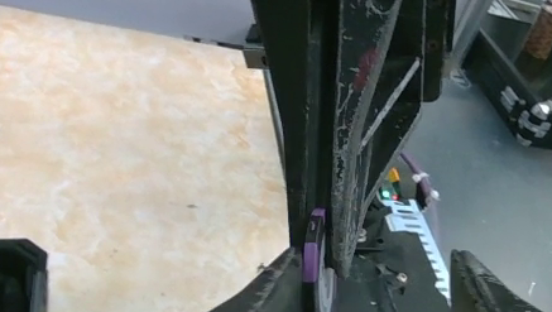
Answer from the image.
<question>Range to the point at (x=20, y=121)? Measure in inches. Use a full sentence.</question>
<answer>From the viewpoint of this photo, the point at (x=20, y=121) is 19.9 in away.</answer>
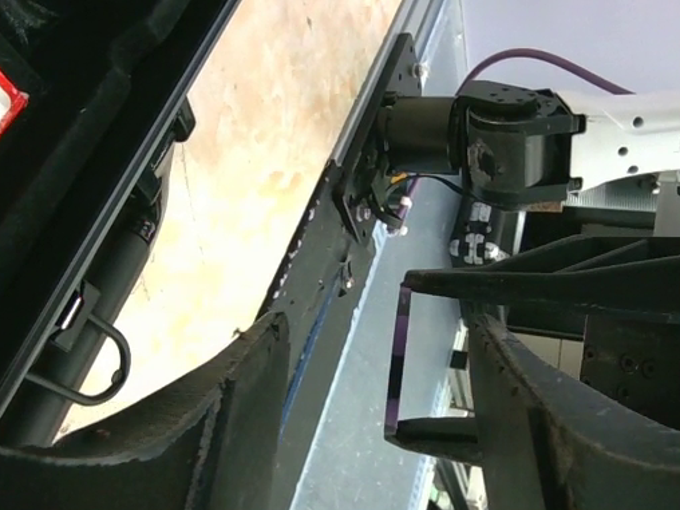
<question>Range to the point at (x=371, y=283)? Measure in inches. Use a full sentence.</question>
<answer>From the viewpoint of this photo, the point at (x=371, y=283) is 19.6 in away.</answer>
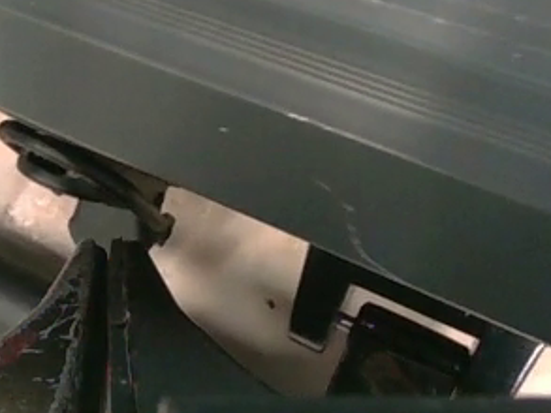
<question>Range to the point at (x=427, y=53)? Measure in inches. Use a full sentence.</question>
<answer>From the viewpoint of this photo, the point at (x=427, y=53) is 3.1 in away.</answer>
